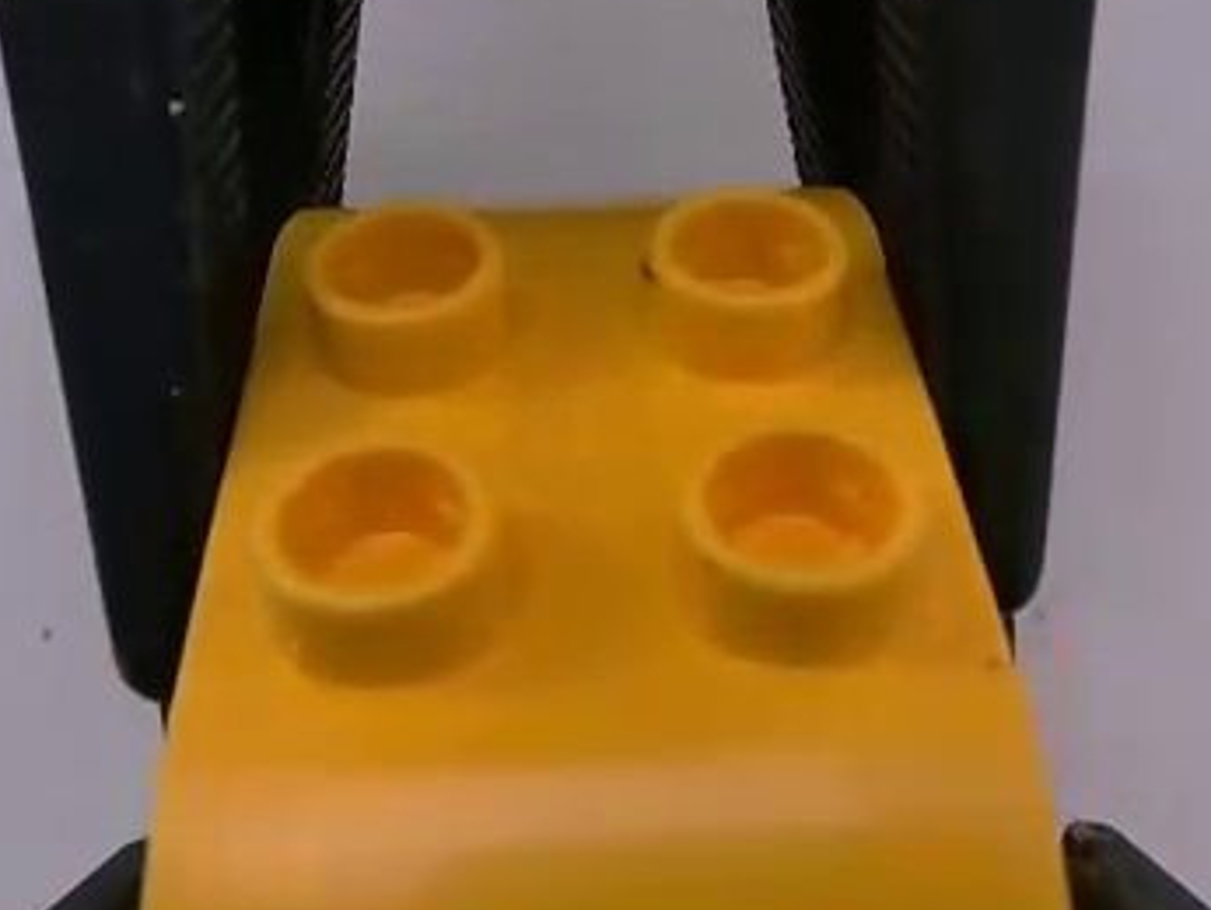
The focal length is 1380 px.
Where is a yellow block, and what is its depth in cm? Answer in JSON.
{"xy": [610, 887], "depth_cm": 5.0}
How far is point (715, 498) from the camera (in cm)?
6.1
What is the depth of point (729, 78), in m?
0.187
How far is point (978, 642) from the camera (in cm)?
5.6
